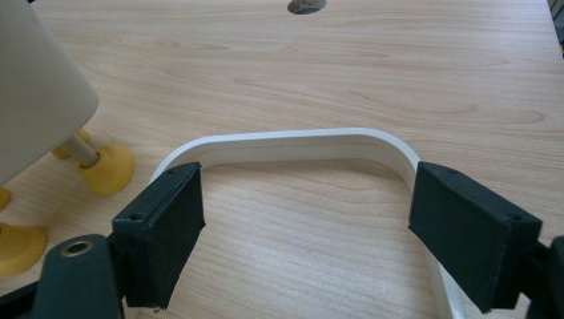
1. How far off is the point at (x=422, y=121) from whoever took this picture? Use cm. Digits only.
22.3
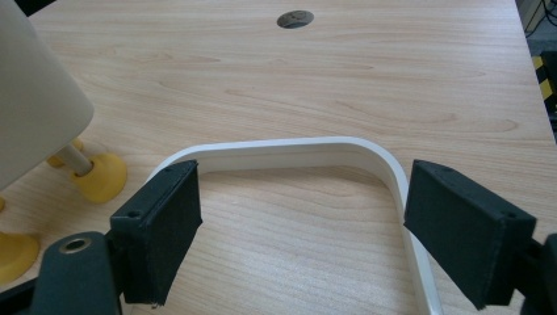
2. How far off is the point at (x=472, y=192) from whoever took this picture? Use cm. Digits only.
7.5
